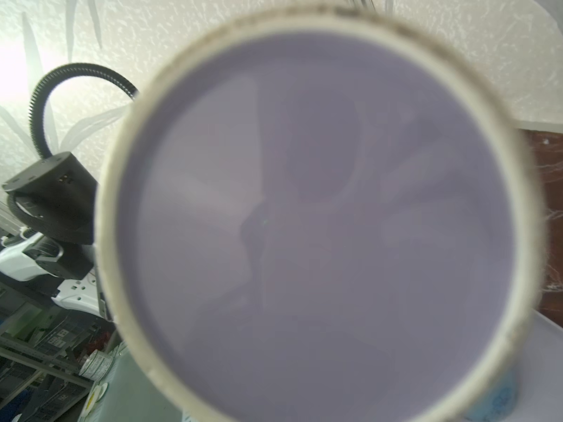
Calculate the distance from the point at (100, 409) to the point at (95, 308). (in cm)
54.4 centimeters
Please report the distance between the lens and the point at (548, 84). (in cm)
40.9 centimeters
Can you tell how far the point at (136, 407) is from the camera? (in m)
0.574 meters
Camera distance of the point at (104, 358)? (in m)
0.780 meters
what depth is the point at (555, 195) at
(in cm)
34.1 centimeters
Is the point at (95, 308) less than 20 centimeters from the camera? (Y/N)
N
